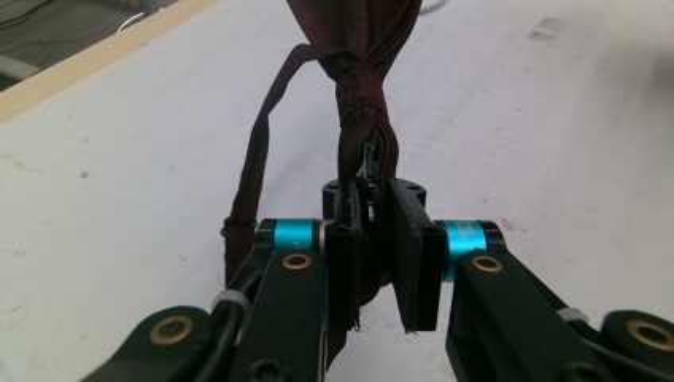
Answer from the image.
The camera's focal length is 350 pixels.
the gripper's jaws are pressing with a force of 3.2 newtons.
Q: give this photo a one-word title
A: gripped
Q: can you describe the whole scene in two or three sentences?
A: a black robot gripper with bright blue cylindrical parts has some dark reddish-brown fabric between its jaws. the fabric is bunched up near the jaws and spreads out toward the top, with a thin strap looping down on the left. underneath is a whitish surface with a few smudges and a light wooden edge, and some cables show in the top left corner.
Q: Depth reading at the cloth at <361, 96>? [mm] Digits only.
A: 94
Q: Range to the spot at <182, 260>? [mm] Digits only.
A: 204
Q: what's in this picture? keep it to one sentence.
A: a black two-fingered gripper is holding a piece of dark reddish-brown fabric with a thin strap over a pale, smudged surface.
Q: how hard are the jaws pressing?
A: they're pressing with a force of 3.2 newtons.
